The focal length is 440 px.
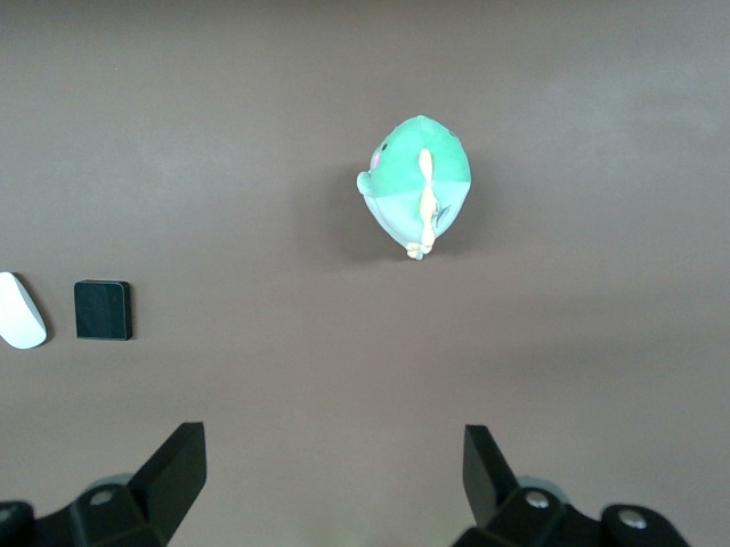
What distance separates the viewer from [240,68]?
586 mm

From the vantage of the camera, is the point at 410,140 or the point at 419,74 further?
the point at 419,74

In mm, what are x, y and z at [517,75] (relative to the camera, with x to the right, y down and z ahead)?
(198, -264, 580)

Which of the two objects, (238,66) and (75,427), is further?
(75,427)

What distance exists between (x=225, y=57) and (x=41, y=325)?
0.463m

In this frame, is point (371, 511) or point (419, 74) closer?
point (419, 74)

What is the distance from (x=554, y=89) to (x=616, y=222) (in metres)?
0.199

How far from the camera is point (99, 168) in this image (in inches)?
23.91

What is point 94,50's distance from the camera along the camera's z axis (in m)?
0.586

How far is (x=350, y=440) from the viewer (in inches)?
25.69

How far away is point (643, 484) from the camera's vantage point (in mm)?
651

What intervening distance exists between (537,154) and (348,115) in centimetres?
26.0

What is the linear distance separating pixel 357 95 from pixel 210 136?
207 mm

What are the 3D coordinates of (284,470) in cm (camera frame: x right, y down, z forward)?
(-12.5, 29.3, 66.1)

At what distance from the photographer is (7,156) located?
0.608 meters

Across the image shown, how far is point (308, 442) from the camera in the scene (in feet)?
2.147

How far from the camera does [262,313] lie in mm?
630
